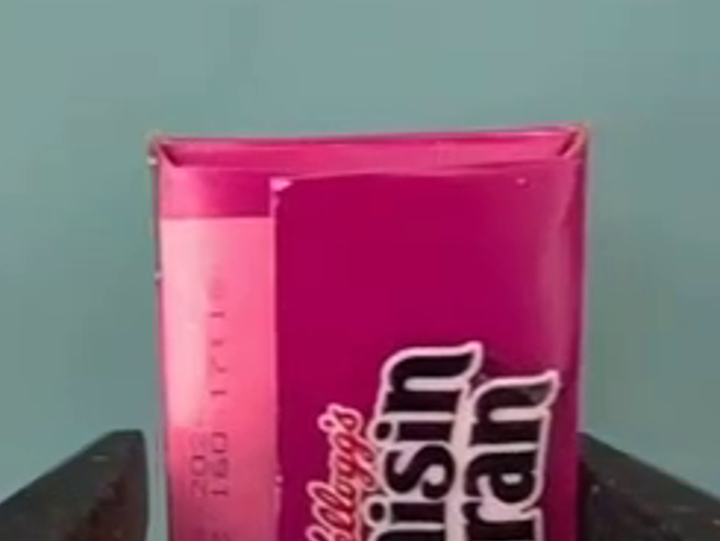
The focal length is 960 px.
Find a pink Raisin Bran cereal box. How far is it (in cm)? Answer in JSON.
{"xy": [374, 257], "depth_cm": 9.1}
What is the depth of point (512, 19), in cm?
20.8
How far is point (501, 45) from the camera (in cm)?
20.9
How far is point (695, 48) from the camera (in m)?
0.207
